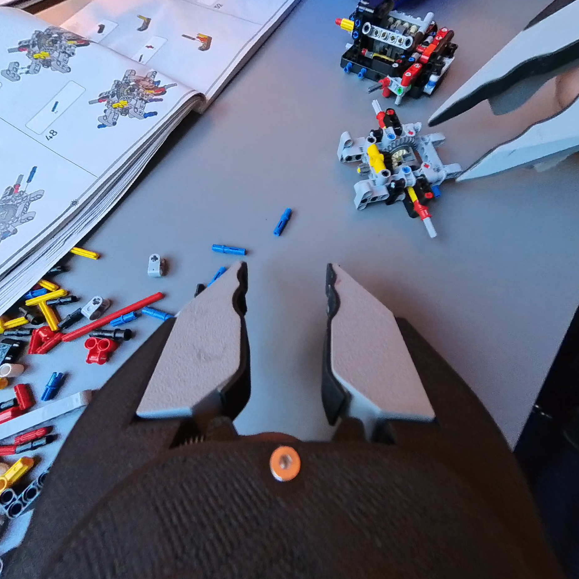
depth of the spot at [487, 47] (centimeters): 27.8
Euclidean the spot at [521, 27]–the spot at [245, 461] (centimeters): 49.9
sensor-to-spot at [170, 415] distance (centimeters): 6.2
the spot at [521, 27] distance to camera (centimeters): 29.2
distant one of the spot at [74, 74], the spot at [245, 461]: spot at [74, 74]
the spot at [339, 240] distance from lens (centimeters): 19.1
